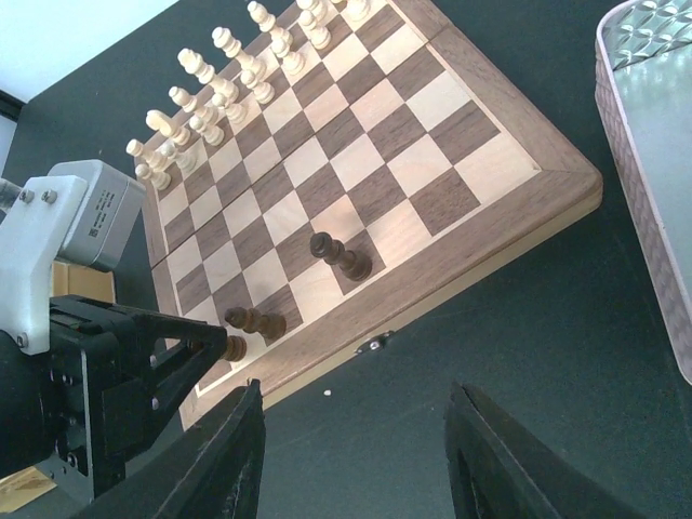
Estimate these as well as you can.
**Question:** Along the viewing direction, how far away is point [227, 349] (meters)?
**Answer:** Point [227, 349] sits 0.260 meters from the camera.

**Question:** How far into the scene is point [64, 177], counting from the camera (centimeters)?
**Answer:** Along the camera's viewing axis, point [64, 177] is 16.3 centimeters out.

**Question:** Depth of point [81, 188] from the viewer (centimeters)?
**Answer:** The distance between the lens and point [81, 188] is 16.2 centimeters.

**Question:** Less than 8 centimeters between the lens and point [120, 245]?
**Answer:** No

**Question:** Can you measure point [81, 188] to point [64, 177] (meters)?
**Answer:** The distance from point [81, 188] to point [64, 177] is 0.009 meters.

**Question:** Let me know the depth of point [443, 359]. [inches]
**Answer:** Point [443, 359] sits 9.1 inches from the camera.

